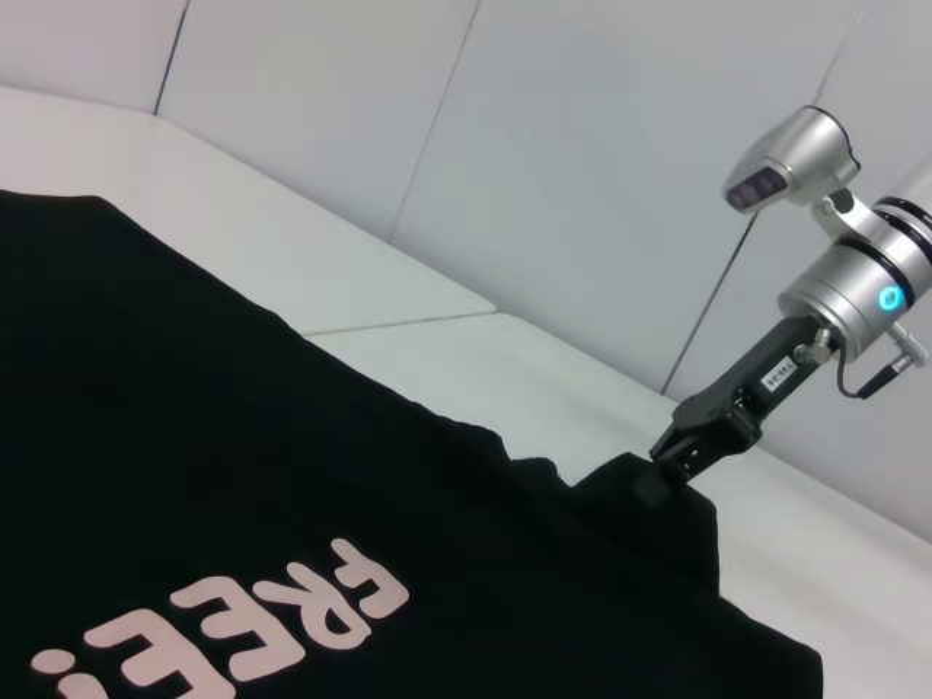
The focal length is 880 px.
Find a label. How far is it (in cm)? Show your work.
Location: (781, 372)
Edge pixels: (767, 386), (791, 361)
Size in pixels = √((791 - 767)² + (386 - 361)²) = 35 px
True size ≈ 2.1 cm
Depth = focal length · true size / size in pixels = 880 · 2.1 / 35 = 52.8 cm
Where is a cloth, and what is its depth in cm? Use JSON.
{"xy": [238, 520], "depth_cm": 40.2}
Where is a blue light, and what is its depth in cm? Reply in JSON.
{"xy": [891, 297], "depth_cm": 52.9}
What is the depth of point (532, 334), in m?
0.905
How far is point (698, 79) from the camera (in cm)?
84.0
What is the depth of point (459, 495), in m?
0.498
